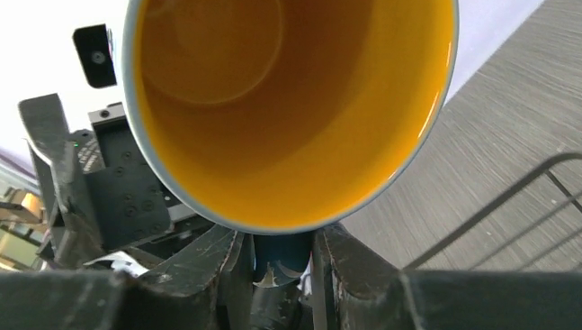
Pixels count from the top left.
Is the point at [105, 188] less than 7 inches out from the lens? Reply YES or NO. NO
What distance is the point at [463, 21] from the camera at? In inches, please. 25.6
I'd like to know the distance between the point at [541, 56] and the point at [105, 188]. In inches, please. 21.9
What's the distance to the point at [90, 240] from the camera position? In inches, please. 7.6
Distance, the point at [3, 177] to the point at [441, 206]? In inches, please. 31.6
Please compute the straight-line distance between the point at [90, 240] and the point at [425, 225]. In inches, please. 17.3
